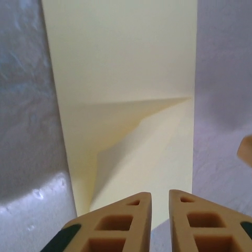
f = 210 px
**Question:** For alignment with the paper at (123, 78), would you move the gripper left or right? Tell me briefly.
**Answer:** For alignment with the paper at (123, 78), the direction of travel is left.

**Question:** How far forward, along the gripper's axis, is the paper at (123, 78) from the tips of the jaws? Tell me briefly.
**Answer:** The along-axis distance from the fingertips to the paper at (123, 78) works out to 4cm.

